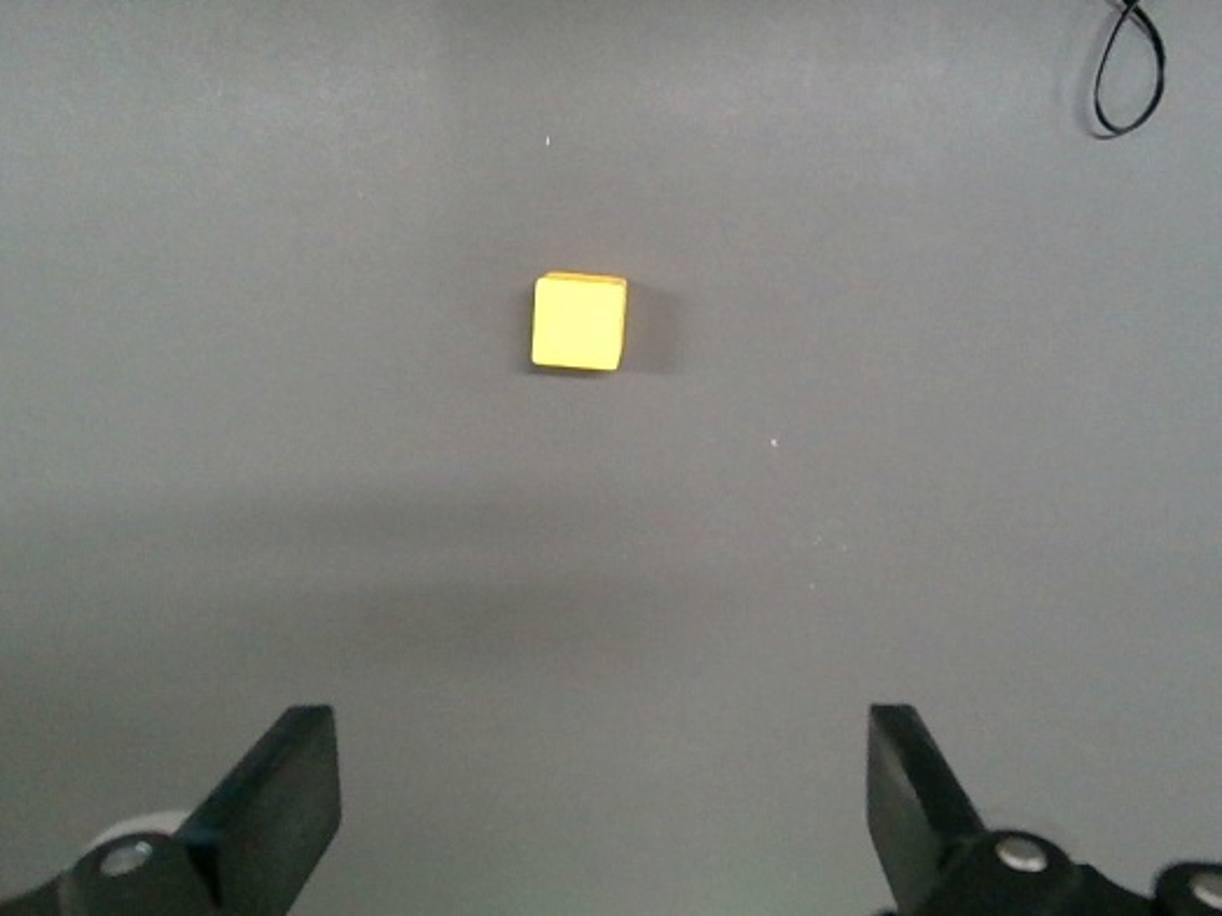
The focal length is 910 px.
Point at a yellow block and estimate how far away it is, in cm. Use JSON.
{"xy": [578, 307], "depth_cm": 52.8}
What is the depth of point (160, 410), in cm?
58.9
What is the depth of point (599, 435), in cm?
58.7
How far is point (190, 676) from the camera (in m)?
0.630
